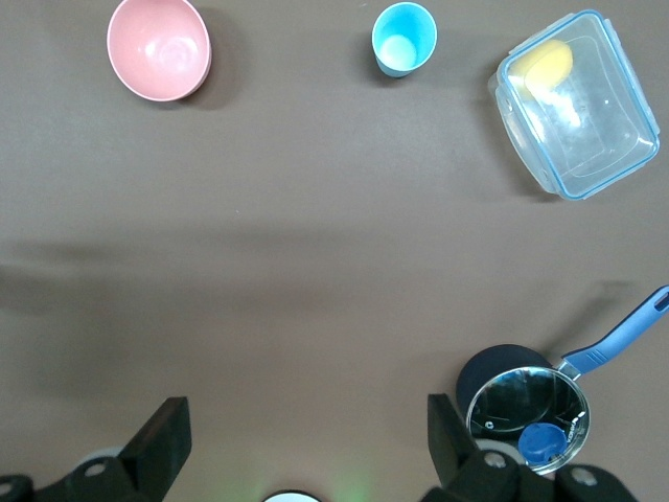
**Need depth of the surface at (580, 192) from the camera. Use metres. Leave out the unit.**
0.511

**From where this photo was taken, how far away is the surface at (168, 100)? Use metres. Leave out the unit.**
0.581

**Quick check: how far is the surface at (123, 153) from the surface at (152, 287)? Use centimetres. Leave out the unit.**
20.7

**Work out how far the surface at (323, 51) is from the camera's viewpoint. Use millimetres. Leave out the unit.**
561

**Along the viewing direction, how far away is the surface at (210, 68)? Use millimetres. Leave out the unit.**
570

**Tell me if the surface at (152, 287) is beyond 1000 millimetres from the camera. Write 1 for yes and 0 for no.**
0

